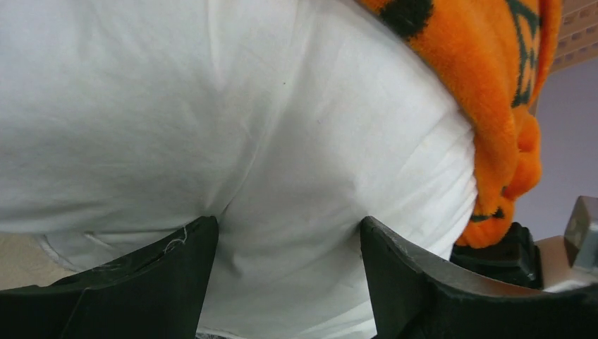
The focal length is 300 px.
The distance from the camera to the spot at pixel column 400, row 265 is 3.6 in.
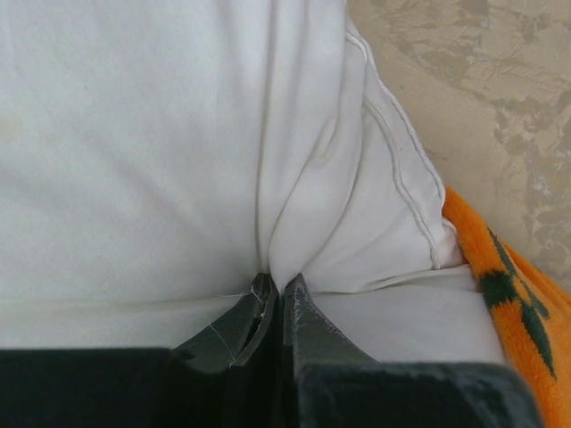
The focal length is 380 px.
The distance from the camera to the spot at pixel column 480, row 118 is 12.2 in.
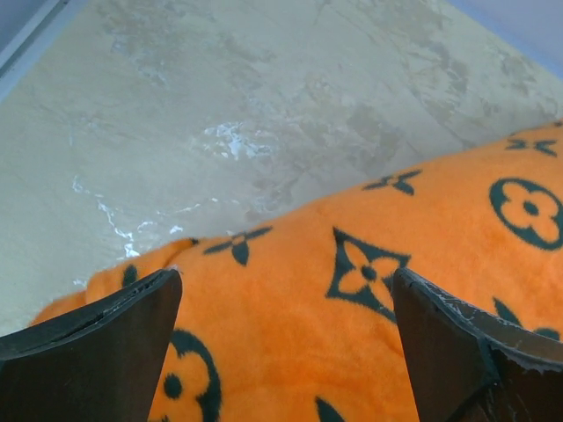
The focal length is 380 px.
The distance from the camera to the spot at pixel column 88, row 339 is 3.4 in.
